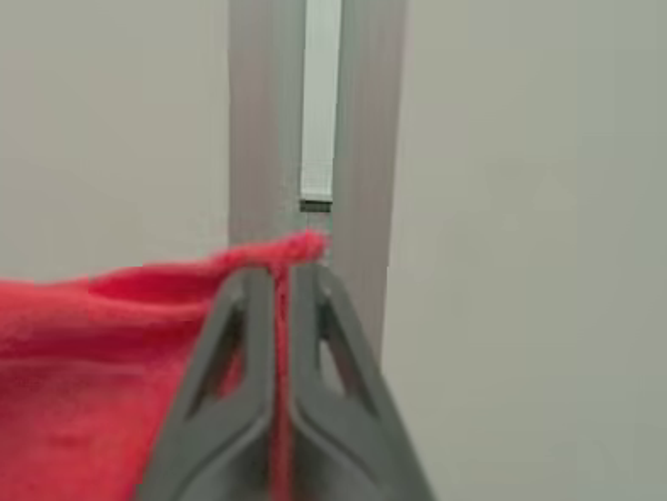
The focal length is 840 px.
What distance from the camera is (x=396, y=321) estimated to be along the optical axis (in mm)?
454

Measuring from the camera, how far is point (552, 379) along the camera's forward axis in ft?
1.498

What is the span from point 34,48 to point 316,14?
14.8cm

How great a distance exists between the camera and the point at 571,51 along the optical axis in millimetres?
410

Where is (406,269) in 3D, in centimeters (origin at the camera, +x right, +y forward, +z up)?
(3.7, 44.6, -1.0)

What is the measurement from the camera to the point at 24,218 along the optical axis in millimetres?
447

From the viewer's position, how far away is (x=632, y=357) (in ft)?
1.475

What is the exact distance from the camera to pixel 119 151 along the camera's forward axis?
17.17 inches

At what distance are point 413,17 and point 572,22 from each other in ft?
0.245

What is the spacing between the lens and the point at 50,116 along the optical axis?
43.2 cm

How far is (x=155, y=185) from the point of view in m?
0.441

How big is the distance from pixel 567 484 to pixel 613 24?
24.3cm

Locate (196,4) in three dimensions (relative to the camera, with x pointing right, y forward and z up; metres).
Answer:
(-0.069, 0.415, 0.124)

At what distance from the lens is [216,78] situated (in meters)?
0.425

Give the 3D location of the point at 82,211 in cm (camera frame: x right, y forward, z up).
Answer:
(-13.7, 44.5, 2.1)

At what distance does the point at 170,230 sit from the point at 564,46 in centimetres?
21.9
